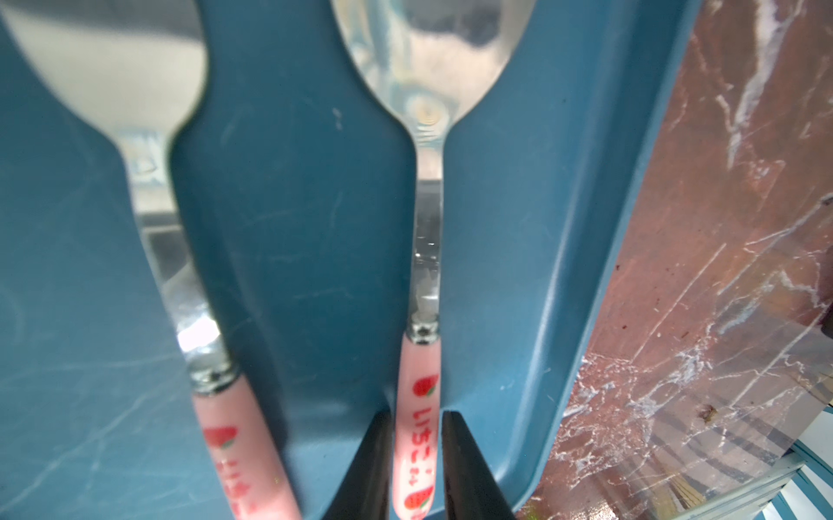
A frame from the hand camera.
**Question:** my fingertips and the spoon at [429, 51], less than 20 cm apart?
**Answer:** Yep.

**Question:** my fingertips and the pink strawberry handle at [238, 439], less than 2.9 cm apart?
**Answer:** Nope.

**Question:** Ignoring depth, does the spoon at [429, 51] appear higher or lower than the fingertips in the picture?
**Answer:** Higher.

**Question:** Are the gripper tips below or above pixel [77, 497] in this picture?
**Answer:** Above.

